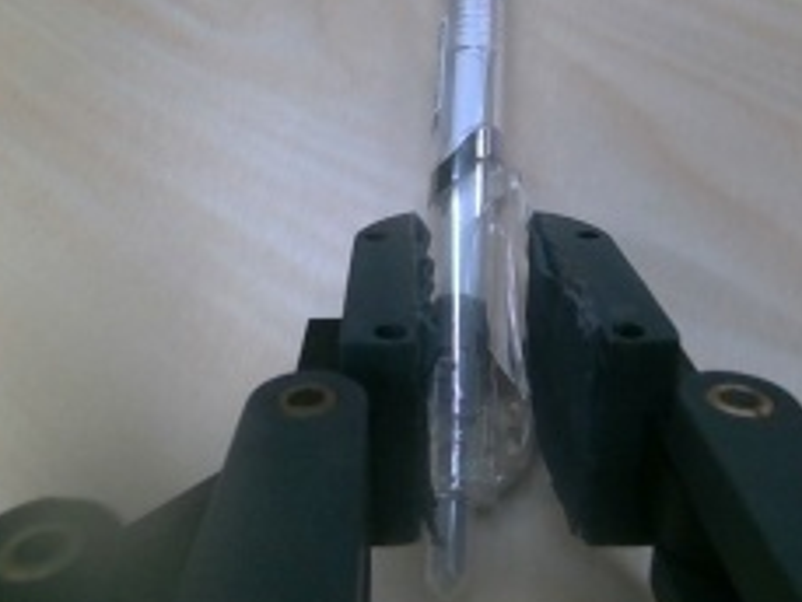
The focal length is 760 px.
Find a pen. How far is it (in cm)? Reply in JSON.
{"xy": [478, 383], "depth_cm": 9.1}
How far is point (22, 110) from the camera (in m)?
0.151
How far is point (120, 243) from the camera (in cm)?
13.3
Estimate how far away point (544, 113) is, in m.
0.130
